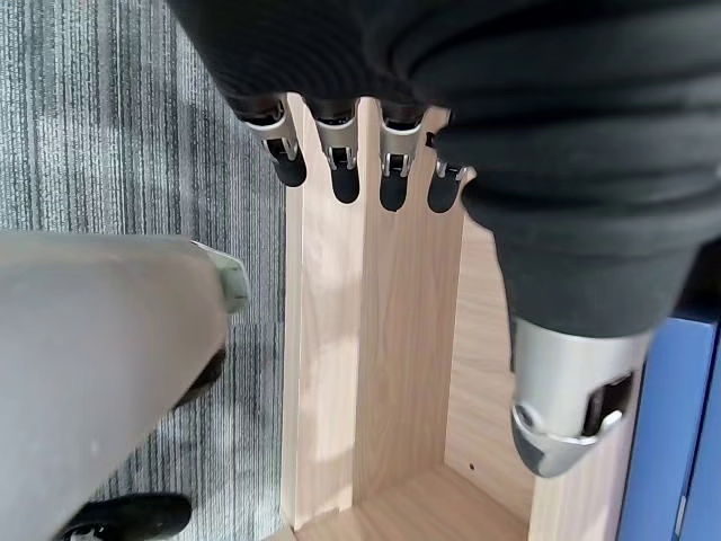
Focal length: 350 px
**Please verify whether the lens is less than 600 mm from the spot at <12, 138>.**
Yes.

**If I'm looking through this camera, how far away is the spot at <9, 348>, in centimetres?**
~10 cm.

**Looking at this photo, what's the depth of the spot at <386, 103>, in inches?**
~5 in.

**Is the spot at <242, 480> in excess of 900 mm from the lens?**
No.

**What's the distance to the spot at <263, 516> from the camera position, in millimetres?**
~585 mm.

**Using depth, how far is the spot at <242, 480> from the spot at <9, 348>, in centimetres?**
~54 cm.

